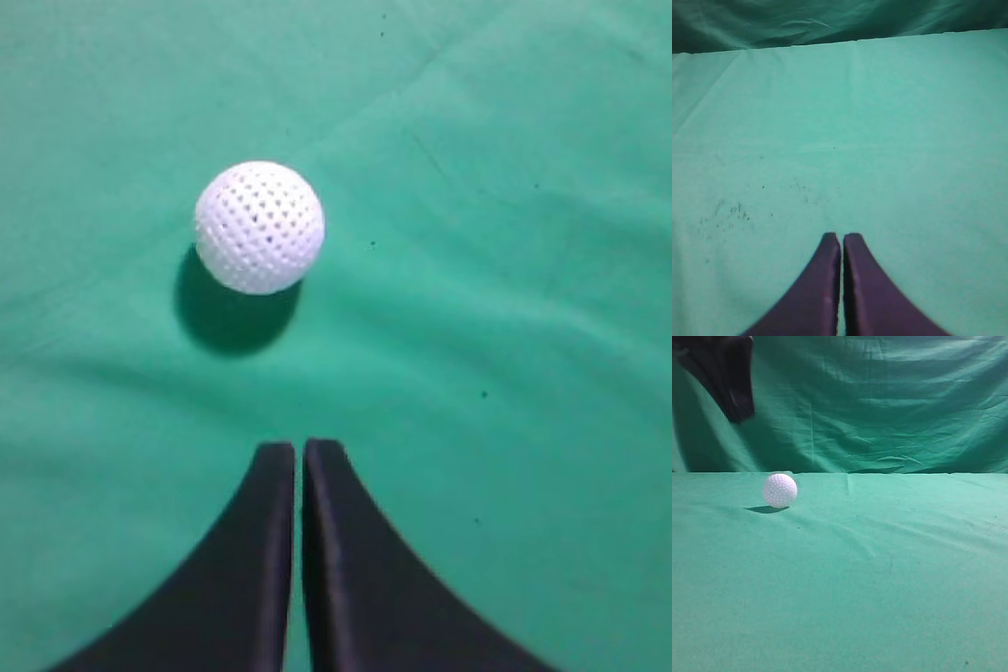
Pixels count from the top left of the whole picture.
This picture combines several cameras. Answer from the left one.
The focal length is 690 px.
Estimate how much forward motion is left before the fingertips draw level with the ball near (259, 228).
Estimated 9.2cm.

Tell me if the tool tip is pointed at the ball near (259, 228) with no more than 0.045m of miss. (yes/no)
Yes

